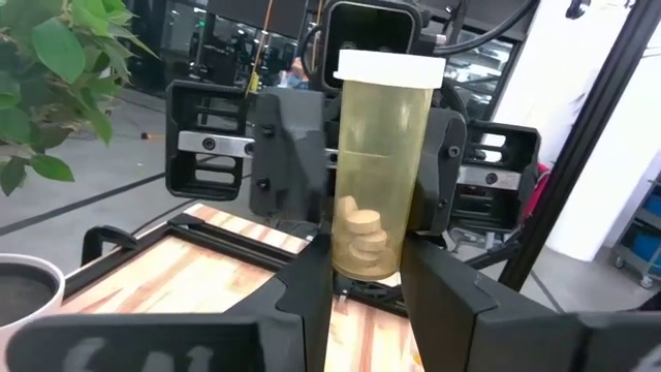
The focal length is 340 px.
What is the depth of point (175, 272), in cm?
65.2
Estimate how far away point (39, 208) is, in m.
2.169
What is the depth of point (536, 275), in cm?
332.1
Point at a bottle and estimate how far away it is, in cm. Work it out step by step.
Location: (381, 171)
Edge pixels: (364, 279), (391, 54)
Size in the image = √((391 - 364)² + (279 - 54)²) = 227 px
True size ≈ 6.1 cm
Distance from the camera = focal length × true size / size in the image = 340 × 6.1 / 227 = 9.1 cm
